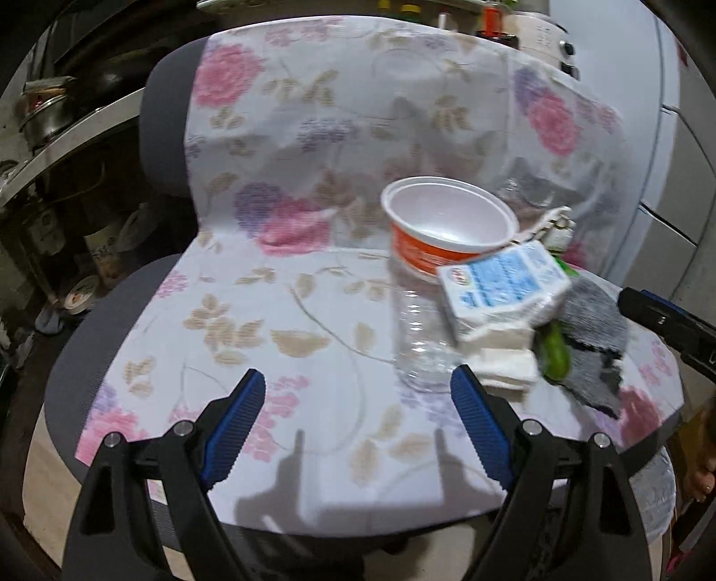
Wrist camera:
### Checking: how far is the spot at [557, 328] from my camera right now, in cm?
Close to 21.1 cm.

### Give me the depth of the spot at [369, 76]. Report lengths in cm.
Estimated at 25.3 cm.

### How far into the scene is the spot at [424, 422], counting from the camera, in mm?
Close to 172 mm.

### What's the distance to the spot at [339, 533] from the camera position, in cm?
11.7 cm or so.

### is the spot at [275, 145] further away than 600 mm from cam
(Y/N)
N.

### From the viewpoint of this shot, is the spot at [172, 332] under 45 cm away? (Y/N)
Y.

